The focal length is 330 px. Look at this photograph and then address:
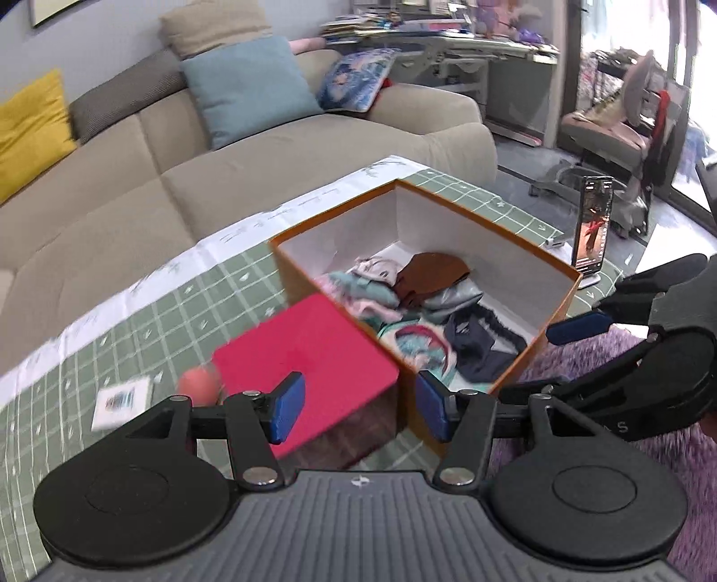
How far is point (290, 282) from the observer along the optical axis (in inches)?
14.86

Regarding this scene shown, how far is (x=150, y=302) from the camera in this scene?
485 millimetres

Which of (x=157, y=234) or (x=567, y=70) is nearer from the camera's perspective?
(x=157, y=234)

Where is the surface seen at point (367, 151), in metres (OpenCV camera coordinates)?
(0.017, -0.390, 0.820)

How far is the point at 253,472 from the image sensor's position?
0.061 m

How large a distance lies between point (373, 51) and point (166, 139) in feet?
2.729

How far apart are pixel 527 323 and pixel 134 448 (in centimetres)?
41.4

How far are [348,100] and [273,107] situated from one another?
0.876ft

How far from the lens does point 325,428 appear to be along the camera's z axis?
0.687 ft

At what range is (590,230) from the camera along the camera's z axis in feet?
1.234

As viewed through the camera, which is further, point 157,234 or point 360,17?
point 360,17

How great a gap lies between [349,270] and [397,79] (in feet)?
4.268

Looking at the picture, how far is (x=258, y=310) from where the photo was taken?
1.475 ft

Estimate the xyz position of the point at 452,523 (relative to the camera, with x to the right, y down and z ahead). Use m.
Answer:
(0.016, 0.039, 0.048)

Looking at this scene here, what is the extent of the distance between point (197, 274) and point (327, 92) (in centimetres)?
94.2

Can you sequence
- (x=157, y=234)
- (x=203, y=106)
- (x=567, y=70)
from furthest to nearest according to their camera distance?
(x=567, y=70) → (x=203, y=106) → (x=157, y=234)

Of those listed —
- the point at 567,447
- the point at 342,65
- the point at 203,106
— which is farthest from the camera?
the point at 342,65

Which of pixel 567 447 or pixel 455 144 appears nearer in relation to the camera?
pixel 567 447

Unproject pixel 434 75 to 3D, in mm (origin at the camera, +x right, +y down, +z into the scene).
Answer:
(422, -1292, 1580)

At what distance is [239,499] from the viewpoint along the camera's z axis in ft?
0.176

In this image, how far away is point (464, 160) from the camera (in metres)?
0.968

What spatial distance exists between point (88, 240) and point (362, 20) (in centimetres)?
137.1

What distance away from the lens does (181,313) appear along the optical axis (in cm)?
46.0
